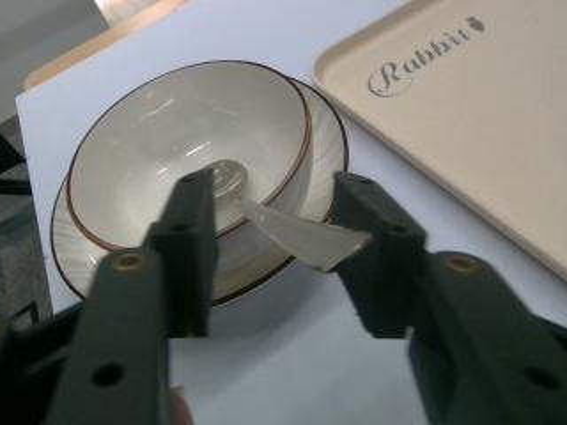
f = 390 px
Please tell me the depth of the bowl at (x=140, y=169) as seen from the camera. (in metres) From where the picture was taken, the bowl at (x=140, y=169) is about 0.209 m away.
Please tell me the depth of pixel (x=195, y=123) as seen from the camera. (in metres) From where the picture was taken, pixel (x=195, y=123) is about 0.215 m away.
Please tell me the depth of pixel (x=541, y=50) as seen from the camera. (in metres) From where the picture was taken, pixel (x=541, y=50) is about 0.261 m away.
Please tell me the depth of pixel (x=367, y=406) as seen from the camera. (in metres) From where the picture was taken, pixel (x=367, y=406) is about 0.162 m away.
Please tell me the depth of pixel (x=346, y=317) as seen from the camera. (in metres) From where the picture was taken, pixel (x=346, y=317) is about 0.185 m away.
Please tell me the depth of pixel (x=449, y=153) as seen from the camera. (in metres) From where the picture was taken, pixel (x=449, y=153) is about 0.229 m away.
